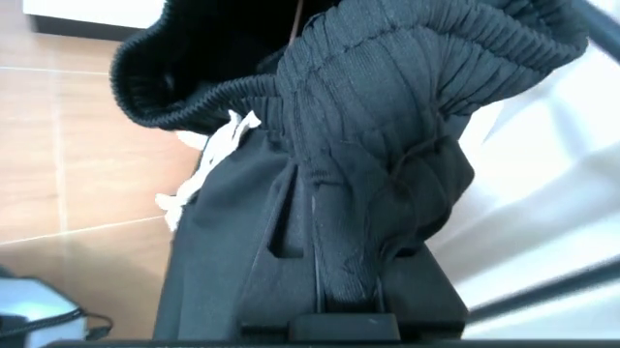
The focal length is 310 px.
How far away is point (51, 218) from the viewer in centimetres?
105.4

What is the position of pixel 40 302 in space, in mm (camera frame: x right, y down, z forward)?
(-618, 301, 707)

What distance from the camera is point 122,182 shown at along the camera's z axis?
124.9 centimetres

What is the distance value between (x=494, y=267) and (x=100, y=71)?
1751 mm

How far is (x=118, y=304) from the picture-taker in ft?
3.320

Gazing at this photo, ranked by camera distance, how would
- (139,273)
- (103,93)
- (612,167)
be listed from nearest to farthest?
(612,167), (139,273), (103,93)

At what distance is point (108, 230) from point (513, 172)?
126.0 centimetres

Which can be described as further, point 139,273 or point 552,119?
point 139,273

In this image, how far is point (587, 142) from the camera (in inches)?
20.13

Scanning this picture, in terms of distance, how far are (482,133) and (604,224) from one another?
0.232 m

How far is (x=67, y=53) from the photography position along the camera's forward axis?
1.438m

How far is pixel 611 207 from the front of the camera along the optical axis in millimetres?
466

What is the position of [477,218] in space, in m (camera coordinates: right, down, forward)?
(0.386, 0.107, 0.706)

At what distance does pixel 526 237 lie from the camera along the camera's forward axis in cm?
58.0

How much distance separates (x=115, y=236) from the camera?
3.693 ft

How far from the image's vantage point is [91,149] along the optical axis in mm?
1257

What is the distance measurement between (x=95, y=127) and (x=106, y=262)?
1.980 ft

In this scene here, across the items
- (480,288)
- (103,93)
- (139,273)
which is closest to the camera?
(480,288)

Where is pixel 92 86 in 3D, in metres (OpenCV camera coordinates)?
(-0.986, -0.394, 1.412)

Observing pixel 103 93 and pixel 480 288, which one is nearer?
pixel 480 288

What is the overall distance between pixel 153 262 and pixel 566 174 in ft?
4.034

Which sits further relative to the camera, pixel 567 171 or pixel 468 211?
pixel 468 211

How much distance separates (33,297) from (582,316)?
1134 mm
